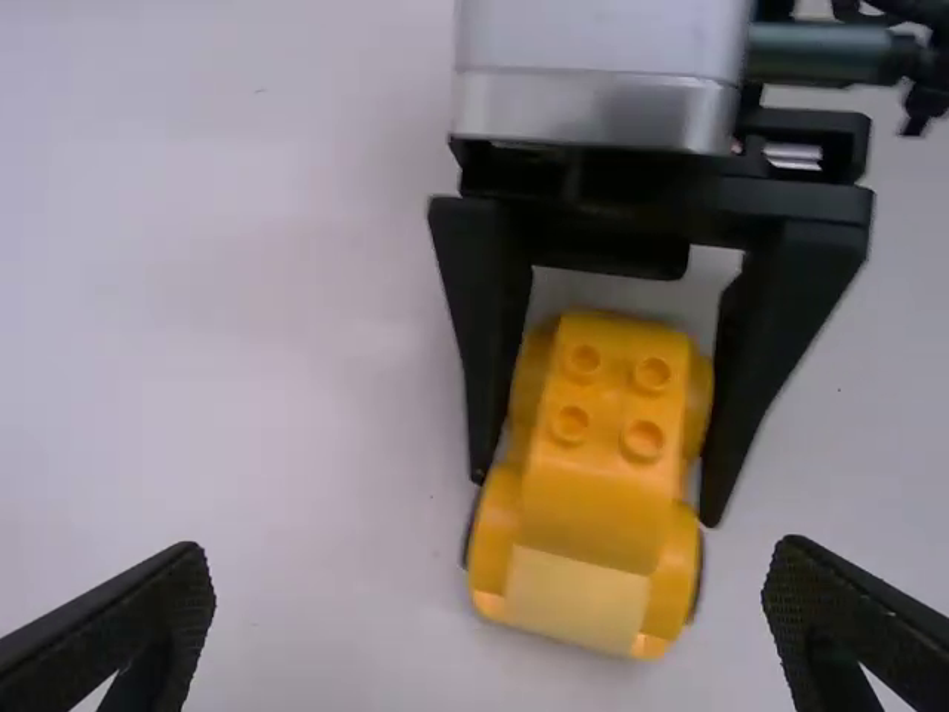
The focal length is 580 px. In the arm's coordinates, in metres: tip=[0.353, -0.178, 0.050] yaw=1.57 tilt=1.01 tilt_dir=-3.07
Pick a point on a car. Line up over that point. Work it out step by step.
Car: pixel (601, 484)
Going straight down, the gripper lands at: (518, 624)
Gap right in the picture ~ 0.023 m
Gap up in the picture ~ 0.028 m
Picture right, in the arm's axes = (cos(yaw), sin(yaw)) = (cos(1.57), sin(1.57)) = (0.001, 1.000)
Picture up, in the arm's axes = (-sin(yaw), cos(yaw)) = (-1.000, 0.001)
Move = gap right * picture right + gap up * picture up = 0.023 * (0.001, 1.000) + 0.028 * (-1.000, 0.001) = (-0.028, 0.023) m
Goal = tip + move = (0.353, -0.178) + (-0.028, 0.023) = (0.325, -0.155) m
Distance to move = sqrt((-0.028)**2 + 0.023**2) = 0.036 m
Lined up before the move (within 0.02 m)? 0.036 >= 0.02, so no
